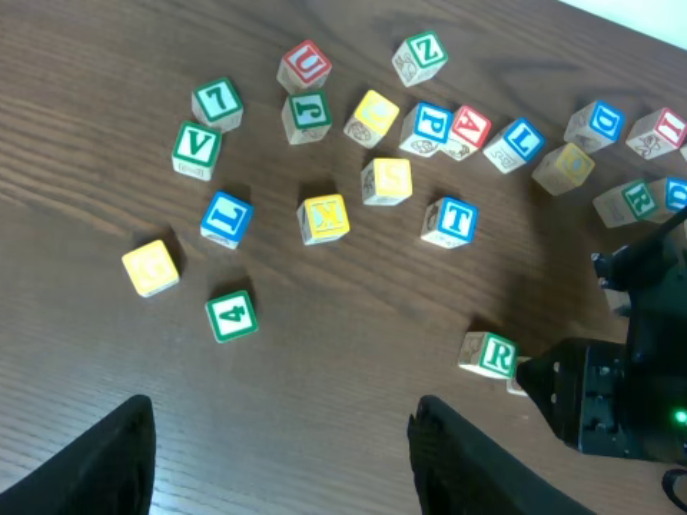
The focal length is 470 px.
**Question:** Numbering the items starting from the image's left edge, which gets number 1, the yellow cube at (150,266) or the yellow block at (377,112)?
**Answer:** The yellow cube

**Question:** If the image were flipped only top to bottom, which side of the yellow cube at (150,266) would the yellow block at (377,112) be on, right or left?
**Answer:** Right

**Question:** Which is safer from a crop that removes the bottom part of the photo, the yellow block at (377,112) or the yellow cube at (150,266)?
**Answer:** The yellow block

